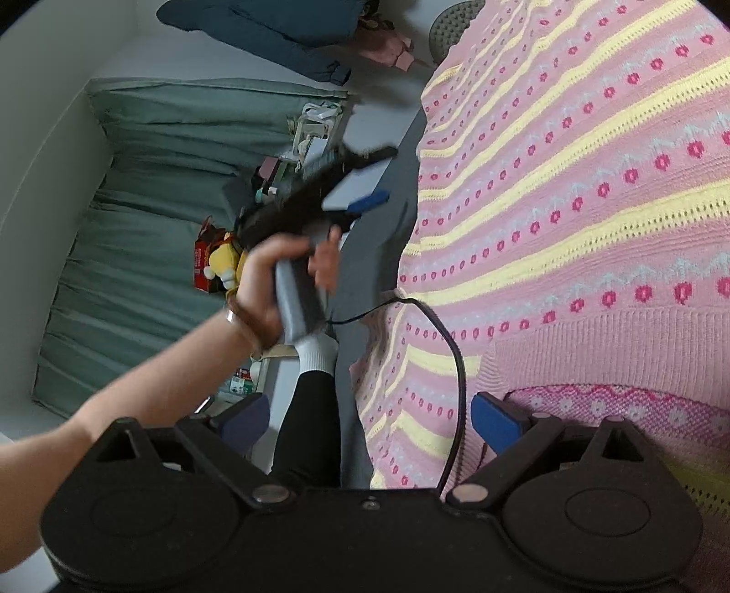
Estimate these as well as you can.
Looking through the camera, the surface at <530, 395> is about one hundred thirty-two millimetres away.
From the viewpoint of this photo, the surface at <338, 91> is one thousand one hundred seventy-six millimetres away.
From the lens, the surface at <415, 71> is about one thousand three hundred twenty-three millimetres away.
